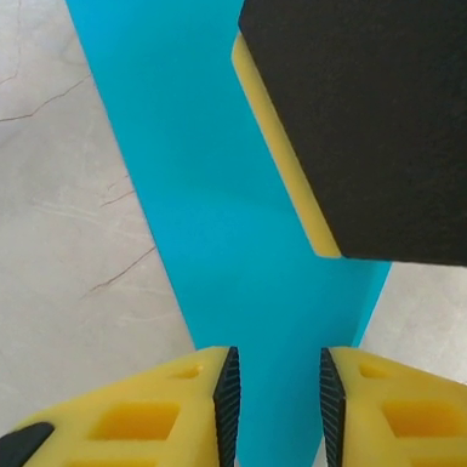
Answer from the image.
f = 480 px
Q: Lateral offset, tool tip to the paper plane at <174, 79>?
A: 28 mm to the left
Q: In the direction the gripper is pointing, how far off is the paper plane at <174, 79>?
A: 61 mm
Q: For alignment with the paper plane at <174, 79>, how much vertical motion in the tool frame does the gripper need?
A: 43 mm up
